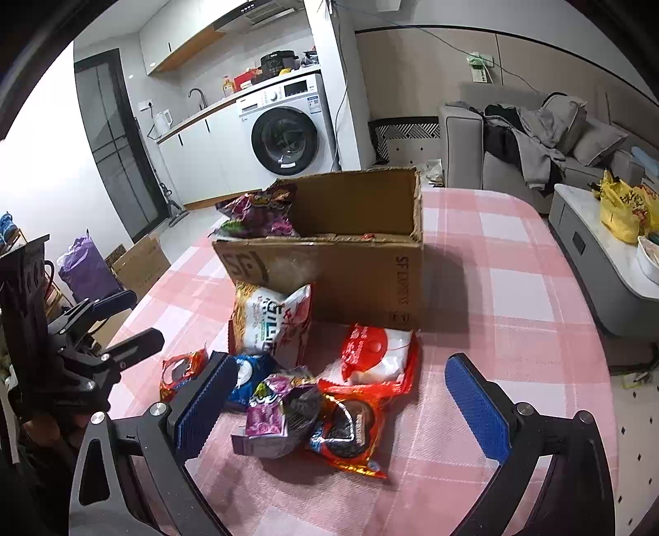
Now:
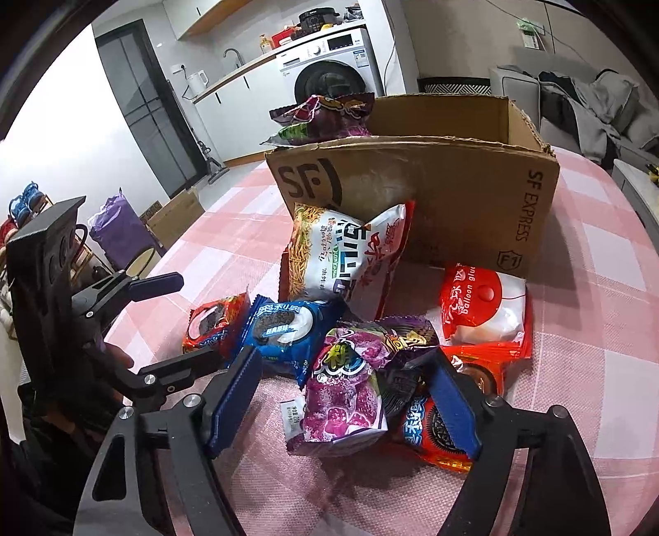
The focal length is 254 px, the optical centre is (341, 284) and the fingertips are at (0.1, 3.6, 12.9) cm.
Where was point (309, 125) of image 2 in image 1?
[242, 222]
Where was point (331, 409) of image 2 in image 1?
[260, 424]
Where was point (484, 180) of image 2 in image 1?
[364, 266]
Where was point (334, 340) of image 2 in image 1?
[260, 381]
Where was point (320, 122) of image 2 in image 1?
[250, 220]
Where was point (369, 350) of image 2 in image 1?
[278, 387]
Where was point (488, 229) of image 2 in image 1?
[375, 297]
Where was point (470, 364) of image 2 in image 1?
[357, 399]
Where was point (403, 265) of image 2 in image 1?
[318, 326]
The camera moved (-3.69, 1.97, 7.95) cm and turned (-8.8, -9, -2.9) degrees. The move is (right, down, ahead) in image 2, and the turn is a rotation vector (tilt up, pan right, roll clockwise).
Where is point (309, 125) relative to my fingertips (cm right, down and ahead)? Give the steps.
Match in image 1: (242, 222)
Lens distortion: too large to triangulate
Depth by eye ≈ 18.3 cm
Right of the camera ≈ -2.7 cm
Down from the camera ≈ -13.5 cm
Offset = (right, down, depth) - fingertips = (-2.7, -13.5, 18.3) - (0.1, 3.6, 12.9) = (-2.8, -17.1, 5.4) cm
Between the fingers? no
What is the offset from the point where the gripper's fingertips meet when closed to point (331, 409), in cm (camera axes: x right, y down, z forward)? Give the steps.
Match in image 1: (260, 424)
Lens distortion: too large to triangulate
Depth by eye ≈ 10.9 cm
Right of the camera ≈ -0.4 cm
Down from the camera ≈ 5.8 cm
Offset = (right, down, depth) - fingertips = (-0.4, 5.8, 10.9) - (0.1, 3.6, 12.9) = (-0.5, 2.2, -2.0) cm
Between the fingers? maybe
